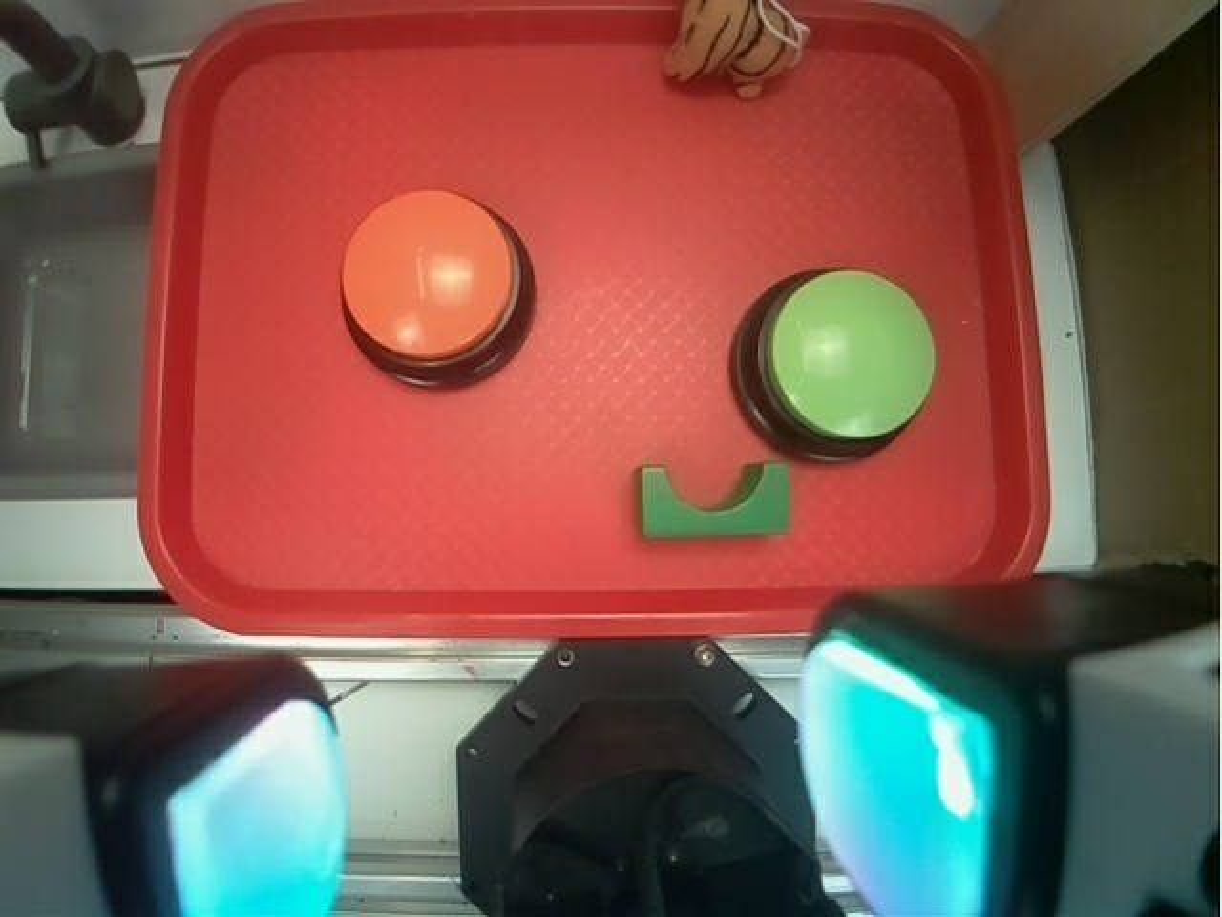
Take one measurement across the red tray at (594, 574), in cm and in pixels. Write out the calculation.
Physical span ≈ 40.7 cm
Opposite edges: (149, 319), (1033, 319)
Apparent span = 1033 - 149 = 884 px
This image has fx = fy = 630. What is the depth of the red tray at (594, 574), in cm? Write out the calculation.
Depth = focal length · physical span / apparent span = 630 · 40.7 / 884 = 29.0 cm
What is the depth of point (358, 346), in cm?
27.7
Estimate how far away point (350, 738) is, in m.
0.28
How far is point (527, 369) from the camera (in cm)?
29.2
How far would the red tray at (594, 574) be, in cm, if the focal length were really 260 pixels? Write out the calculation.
Depth = focal length · physical span / apparent span = 260 · 40.7 / 884 = 12.0 cm
